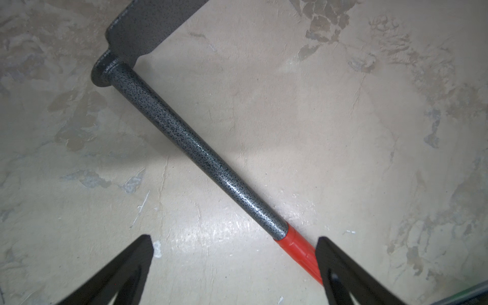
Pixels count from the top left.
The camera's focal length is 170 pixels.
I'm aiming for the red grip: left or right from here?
Going by the photo, right.
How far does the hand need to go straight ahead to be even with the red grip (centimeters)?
Approximately 6.1 cm.
